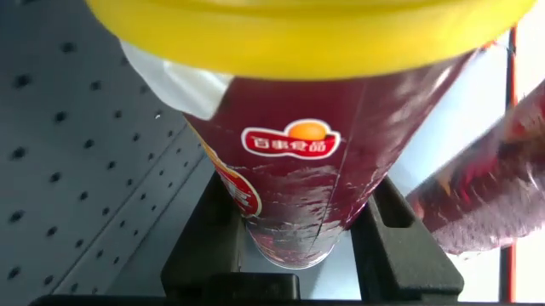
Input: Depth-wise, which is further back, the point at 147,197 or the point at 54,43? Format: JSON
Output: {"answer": "point at 147,197"}
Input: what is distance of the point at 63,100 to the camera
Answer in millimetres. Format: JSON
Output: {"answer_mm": 136}
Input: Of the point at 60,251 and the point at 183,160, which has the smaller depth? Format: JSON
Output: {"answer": "point at 60,251"}
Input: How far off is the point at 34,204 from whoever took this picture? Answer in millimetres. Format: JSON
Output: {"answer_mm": 142}
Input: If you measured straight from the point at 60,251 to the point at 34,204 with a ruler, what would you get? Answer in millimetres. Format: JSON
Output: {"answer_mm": 42}
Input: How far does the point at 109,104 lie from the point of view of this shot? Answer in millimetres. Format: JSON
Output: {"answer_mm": 162}
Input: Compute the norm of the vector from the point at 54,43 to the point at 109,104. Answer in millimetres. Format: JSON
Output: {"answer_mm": 44}
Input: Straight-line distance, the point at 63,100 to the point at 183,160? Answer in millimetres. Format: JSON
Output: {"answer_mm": 127}
